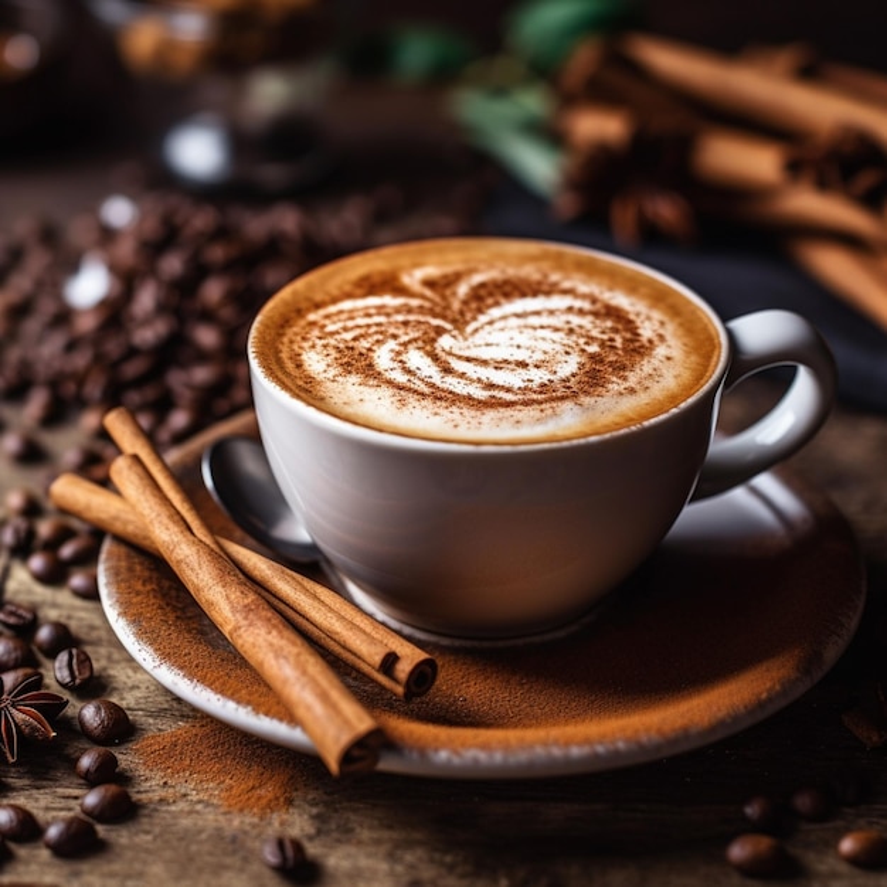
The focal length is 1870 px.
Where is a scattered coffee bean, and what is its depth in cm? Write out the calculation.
Pixel: (758, 855)
Edge pixels: (727, 848), (789, 863)
Size in pixels = sqrt((789 - 727)^2 + (863 - 848)^2) = 64 px
Actual size ≈ 1.2 cm
Distance = focal length * actual size / size in pixels = 1870 * 1.2 / 64 = 35.1 cm
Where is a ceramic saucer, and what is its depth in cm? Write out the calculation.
Pixel: (581, 680)
Edge pixels: (150, 669), (853, 624)
Size in pixels = sqrt((853 - 150)^2 + (669 - 624)^2) = 704 px
Actual size ≈ 14.3 cm
Distance = focal length * actual size / size in pixels = 1870 * 14.3 / 704 = 38.0 cm
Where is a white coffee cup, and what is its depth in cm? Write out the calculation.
Pixel: (522, 489)
Edge pixels: (296, 510), (828, 413)
Size in pixels = sqrt((828 - 296)^2 + (510 - 413)^2) = 541 px
Actual size ≈ 10.8 cm
Distance = focal length * actual size / size in pixels = 1870 * 10.8 / 541 = 37.3 cm
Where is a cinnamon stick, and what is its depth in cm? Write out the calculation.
Pixel: (278, 591)
Edge pixels: (54, 481), (434, 676)
Size in pixels = sqrt((434 - 54)^2 + (676 - 481)^2) = 427 px
Actual size ≈ 8.6 cm
Distance = focal length * actual size / size in pixels = 1870 * 8.6 / 427 = 37.7 cm
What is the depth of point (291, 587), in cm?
38.4
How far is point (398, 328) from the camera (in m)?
0.403
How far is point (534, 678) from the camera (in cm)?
37.9
